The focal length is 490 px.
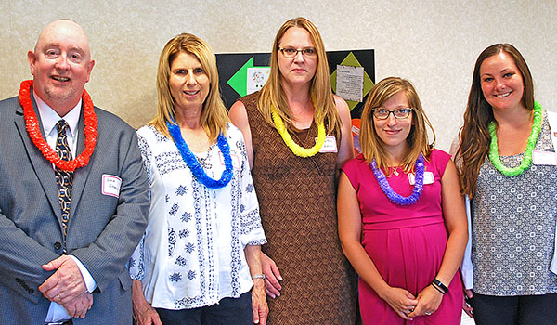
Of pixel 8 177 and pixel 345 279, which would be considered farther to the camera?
pixel 345 279

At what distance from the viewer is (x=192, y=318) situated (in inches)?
80.2

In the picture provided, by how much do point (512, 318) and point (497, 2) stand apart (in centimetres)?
261

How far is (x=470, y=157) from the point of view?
2361 mm

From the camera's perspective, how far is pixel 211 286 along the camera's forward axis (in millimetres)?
2027

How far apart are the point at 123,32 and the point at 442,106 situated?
2.39 metres

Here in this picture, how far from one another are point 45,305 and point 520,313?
2004 millimetres

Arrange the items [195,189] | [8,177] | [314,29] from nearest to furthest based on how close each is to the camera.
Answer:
[8,177]
[195,189]
[314,29]

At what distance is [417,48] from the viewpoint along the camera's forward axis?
12.2 feet

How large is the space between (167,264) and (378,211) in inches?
38.8

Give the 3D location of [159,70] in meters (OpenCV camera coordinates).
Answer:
(-0.52, -0.41, 2.16)

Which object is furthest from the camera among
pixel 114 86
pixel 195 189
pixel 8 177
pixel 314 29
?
pixel 114 86

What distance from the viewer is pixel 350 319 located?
8.15 feet

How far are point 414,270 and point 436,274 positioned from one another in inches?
4.4

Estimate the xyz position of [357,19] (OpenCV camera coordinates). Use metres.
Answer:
(0.58, -1.04, 3.57)

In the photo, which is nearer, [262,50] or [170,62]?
[170,62]

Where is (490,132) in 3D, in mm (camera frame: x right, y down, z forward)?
(1034, -147, 2396)

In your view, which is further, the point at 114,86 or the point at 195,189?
the point at 114,86

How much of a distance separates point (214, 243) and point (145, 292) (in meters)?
0.35

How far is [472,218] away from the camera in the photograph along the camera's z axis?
2396 millimetres

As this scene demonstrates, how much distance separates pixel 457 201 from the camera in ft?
7.69

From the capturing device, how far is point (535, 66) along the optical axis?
395 centimetres

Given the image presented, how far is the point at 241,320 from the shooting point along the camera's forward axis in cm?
211
